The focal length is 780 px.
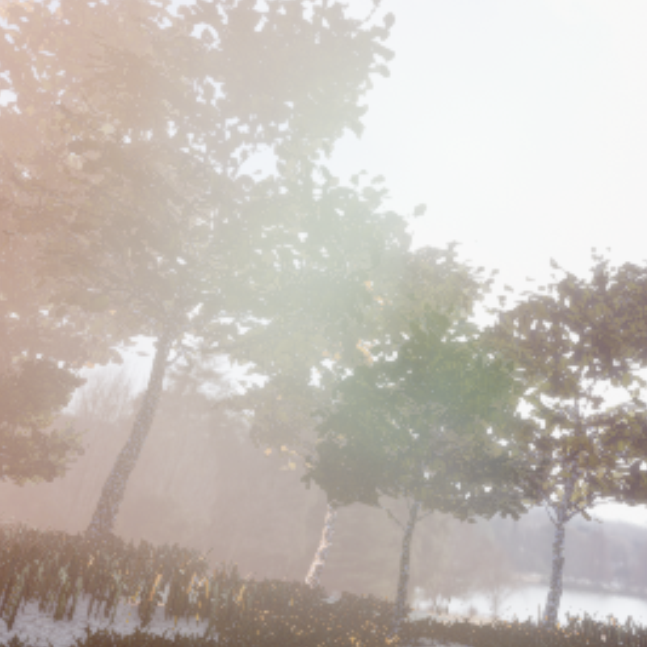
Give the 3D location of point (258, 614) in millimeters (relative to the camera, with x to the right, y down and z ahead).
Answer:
(-1446, 7456, 23984)

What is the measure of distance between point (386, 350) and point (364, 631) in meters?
27.4

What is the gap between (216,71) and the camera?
1399 inches

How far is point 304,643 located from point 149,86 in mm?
27044

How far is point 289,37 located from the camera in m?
35.7

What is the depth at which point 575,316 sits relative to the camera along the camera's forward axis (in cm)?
4047

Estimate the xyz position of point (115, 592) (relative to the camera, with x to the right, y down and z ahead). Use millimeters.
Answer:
(-4823, 6206, 22394)

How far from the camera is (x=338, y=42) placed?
36064 mm

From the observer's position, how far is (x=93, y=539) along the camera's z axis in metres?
35.5

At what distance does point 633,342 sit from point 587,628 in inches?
592

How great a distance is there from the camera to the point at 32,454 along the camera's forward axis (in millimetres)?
40168

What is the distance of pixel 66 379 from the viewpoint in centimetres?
4067

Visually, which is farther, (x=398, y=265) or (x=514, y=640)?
(x=398, y=265)

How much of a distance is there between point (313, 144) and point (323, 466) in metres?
23.5

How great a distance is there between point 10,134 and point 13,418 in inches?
883

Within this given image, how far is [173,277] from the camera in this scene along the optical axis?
3354 centimetres

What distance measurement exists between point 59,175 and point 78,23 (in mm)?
11435

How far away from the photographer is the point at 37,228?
37326mm

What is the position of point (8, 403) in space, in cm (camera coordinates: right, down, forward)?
(-1398, 293, 4056)
